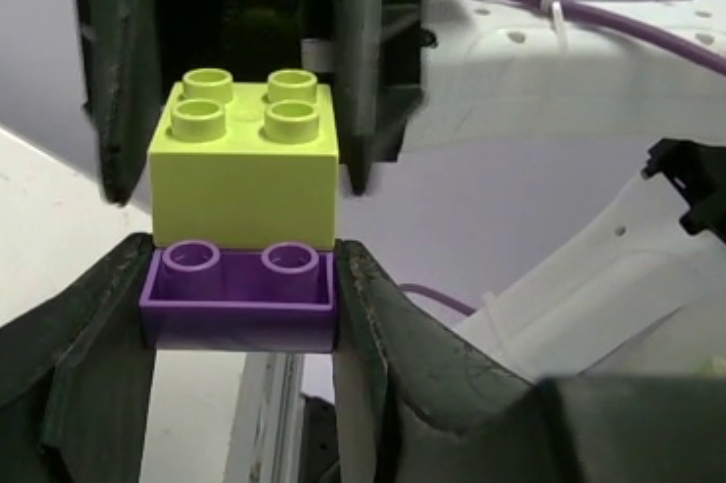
**Question:** If y grows downward from the top of the photo, does the green lego at (241, 153) have a bigger y than the purple lego at (206, 300)?
**Answer:** No

**Question:** In normalised coordinates running from -1 at the left edge to +1 at the right edge, is the green lego at (241, 153)'s horizontal coordinate positive or negative?
**Answer:** Negative

